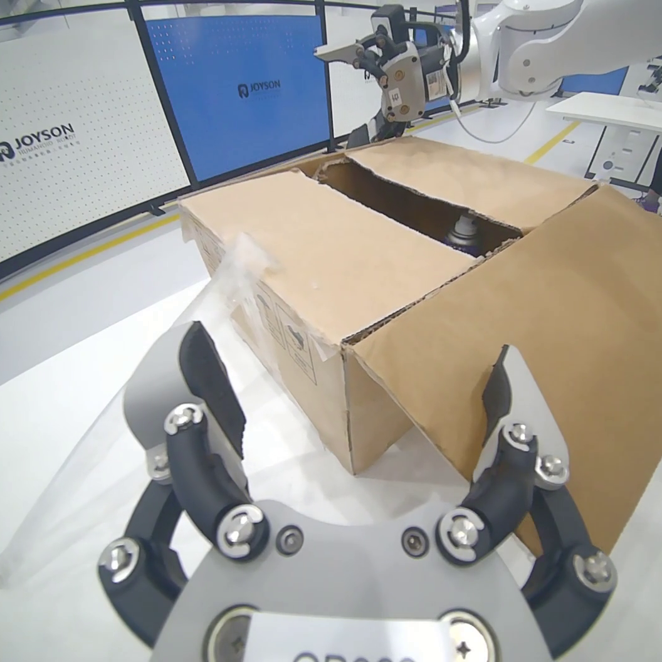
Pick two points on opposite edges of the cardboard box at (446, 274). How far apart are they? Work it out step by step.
True size: about 29.0 cm
Edges: (396, 439), (483, 154)
Apparent size = sqrt((483 - 396)^2 + (439 - 154)^2) = 298 px
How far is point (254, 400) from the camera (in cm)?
30.0
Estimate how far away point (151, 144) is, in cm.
185.2
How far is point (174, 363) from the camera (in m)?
0.087
